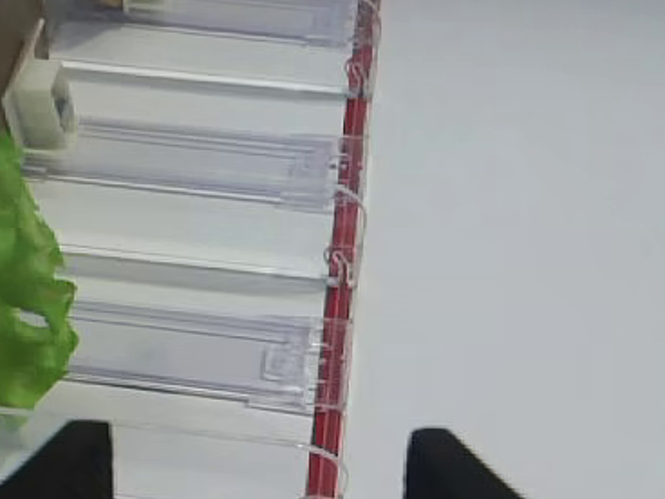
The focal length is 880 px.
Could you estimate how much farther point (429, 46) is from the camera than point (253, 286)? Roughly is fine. 0.11 m
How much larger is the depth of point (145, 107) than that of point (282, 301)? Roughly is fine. 0.07 m
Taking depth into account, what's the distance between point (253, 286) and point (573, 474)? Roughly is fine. 0.14 m
